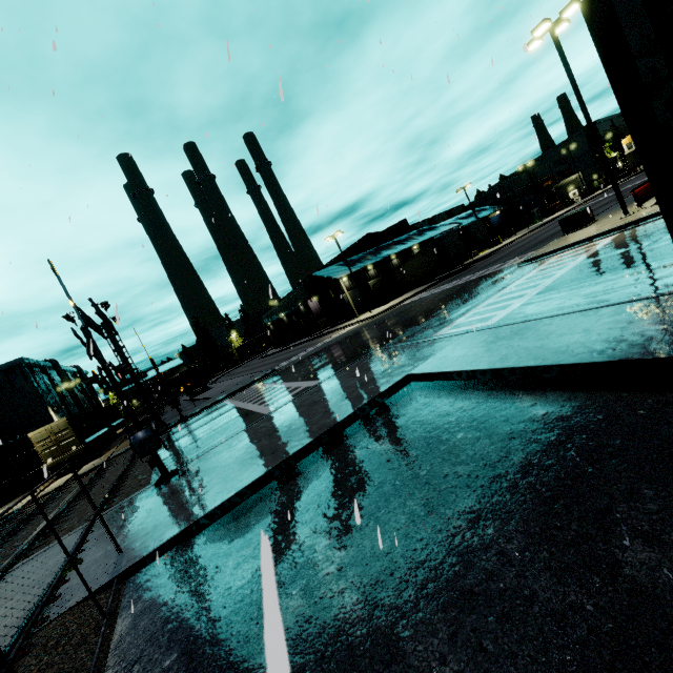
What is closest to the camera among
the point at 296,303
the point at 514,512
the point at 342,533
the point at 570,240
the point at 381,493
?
the point at 514,512

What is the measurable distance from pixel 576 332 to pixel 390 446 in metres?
4.05

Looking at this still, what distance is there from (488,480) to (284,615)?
2849 millimetres

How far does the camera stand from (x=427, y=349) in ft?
33.8

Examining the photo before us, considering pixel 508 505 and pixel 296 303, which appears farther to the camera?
pixel 296 303

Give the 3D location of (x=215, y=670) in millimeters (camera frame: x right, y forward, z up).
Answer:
(-1150, 3188, -3163)

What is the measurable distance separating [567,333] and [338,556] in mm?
5625

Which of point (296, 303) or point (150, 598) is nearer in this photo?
point (150, 598)

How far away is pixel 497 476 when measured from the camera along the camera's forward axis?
4.31 meters

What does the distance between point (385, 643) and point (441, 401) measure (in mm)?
4945

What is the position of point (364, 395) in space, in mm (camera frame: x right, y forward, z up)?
(727, 8773, -1549)

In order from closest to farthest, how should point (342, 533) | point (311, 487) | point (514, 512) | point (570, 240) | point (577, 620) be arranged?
point (577, 620) → point (514, 512) → point (342, 533) → point (311, 487) → point (570, 240)

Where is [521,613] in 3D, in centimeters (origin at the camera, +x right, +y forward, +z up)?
(148, 270, -223)

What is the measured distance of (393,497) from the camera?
16.1ft

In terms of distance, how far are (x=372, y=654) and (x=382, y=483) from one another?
2539mm

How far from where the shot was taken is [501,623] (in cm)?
271

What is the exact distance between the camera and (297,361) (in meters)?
28.9

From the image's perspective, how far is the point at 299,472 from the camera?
7.31 meters

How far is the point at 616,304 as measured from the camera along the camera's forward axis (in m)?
6.60

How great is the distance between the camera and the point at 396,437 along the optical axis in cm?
669

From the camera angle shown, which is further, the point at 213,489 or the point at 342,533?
the point at 213,489

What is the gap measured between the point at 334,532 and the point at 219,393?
28654mm

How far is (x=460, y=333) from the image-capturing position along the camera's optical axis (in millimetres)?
10156
